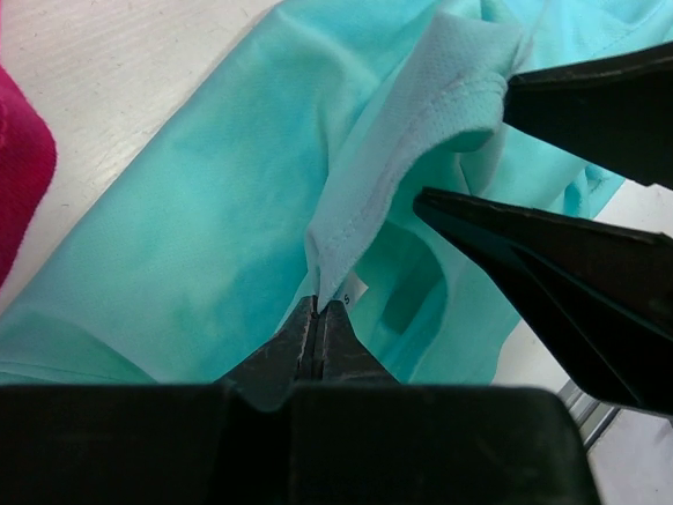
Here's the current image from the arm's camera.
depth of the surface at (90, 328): 18.2cm
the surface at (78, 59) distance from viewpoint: 19.2cm
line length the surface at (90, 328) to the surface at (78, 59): 11.3cm
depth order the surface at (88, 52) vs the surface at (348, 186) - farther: The surface at (88, 52)
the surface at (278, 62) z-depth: 21.2cm
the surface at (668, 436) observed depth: 33.4cm
